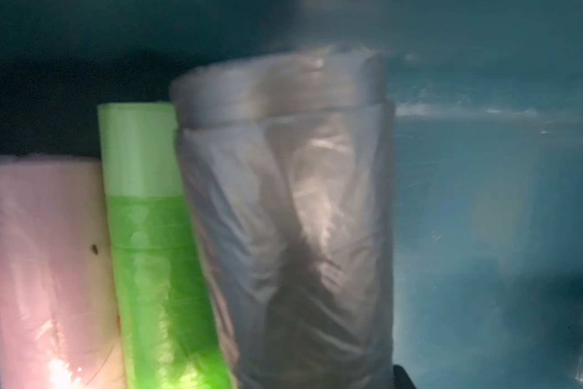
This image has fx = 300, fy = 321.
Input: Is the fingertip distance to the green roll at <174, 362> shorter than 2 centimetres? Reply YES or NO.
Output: NO
